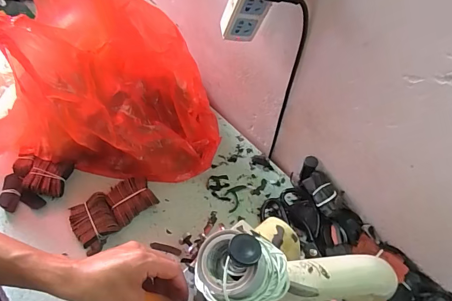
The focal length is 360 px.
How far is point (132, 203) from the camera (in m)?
0.641
